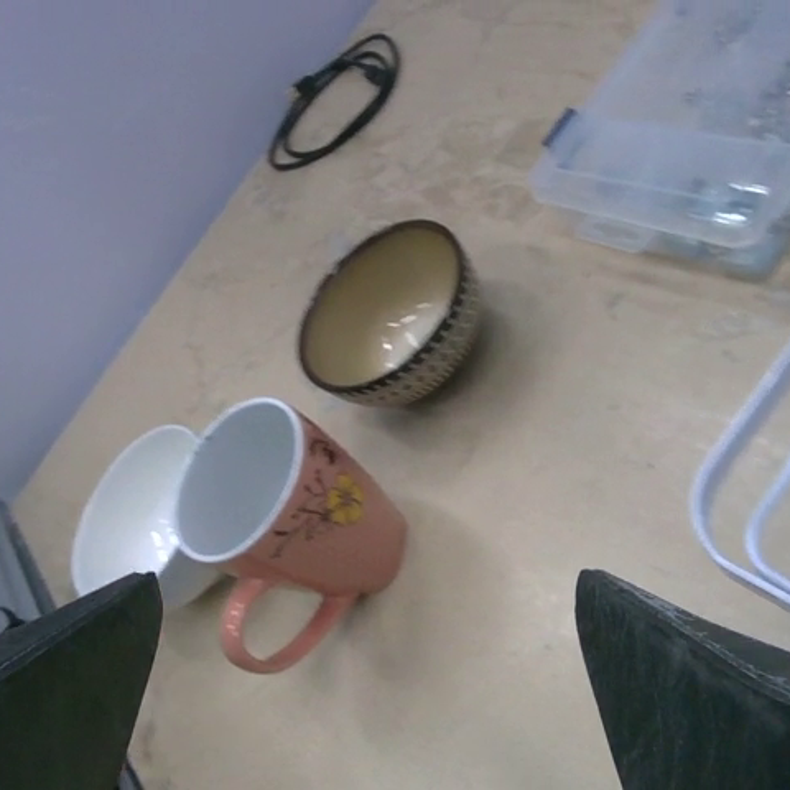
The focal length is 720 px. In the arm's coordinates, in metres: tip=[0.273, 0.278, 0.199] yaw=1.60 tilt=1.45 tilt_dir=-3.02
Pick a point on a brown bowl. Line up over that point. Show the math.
Brown bowl: at (387, 336)
Going straight down, the gripper lands at: (666, 753)
Error right in the image ≈ -0.100 m
Error up in the image ≈ 0.253 m
Image right, in the arm's axes = (cos(yaw), sin(yaw)) = (cos(1.60), sin(1.60)) = (-0.029, 1.000)
Image up, in the arm's axes = (-sin(yaw), cos(yaw)) = (-1.000, -0.029)
Move = error right · image right + error up · image up = -0.100 · (-0.029, 1.000) + 0.253 · (-1.000, -0.029) = (-0.250, -0.107) m
New position = tip + move = (0.273, 0.278) + (-0.250, -0.107) = (0.023, 0.171) m
Distance to move = √((-0.250)² + (-0.107)²) = 0.272 m
Lined up to begin with (within 0.02 m)? 0.272 ≥ 0.02, so no
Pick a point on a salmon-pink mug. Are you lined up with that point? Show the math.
Salmon-pink mug: at (290, 519)
Going straight down, the gripper lands at: (666, 753)
Error right in the image ≈ -0.102 m
Error up in the image ≈ 0.089 m
Image right, in the arm's axes = (cos(yaw), sin(yaw)) = (cos(1.60), sin(1.60)) = (-0.029, 1.000)
Image up, in the arm's axes = (-sin(yaw), cos(yaw)) = (-1.000, -0.029)
Move = error right · image right + error up · image up = -0.102 · (-0.029, 1.000) + 0.089 · (-1.000, -0.029) = (-0.086, -0.105) m
New position = tip + move = (0.273, 0.278) + (-0.086, -0.105) = (0.187, 0.173) m
Distance to move = √((-0.086)² + (-0.105)²) = 0.136 m
Lined up (within 0.02 m)? 0.136 ≥ 0.02, so no
